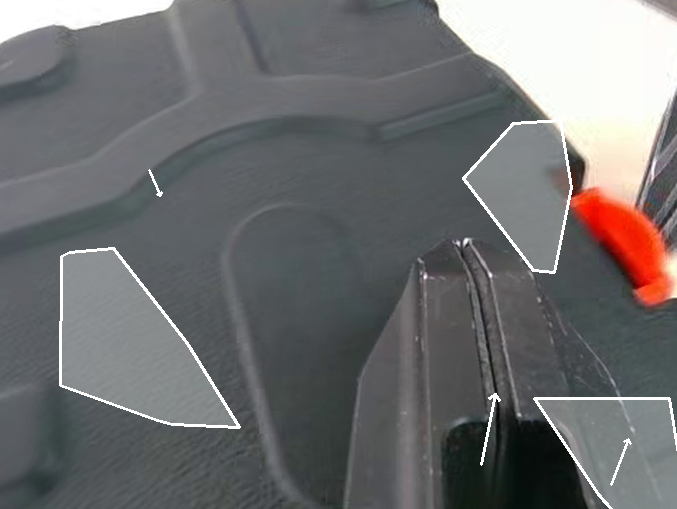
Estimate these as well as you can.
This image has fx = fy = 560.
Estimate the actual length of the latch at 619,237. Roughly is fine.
3 cm
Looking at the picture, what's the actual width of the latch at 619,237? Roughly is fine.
1 cm
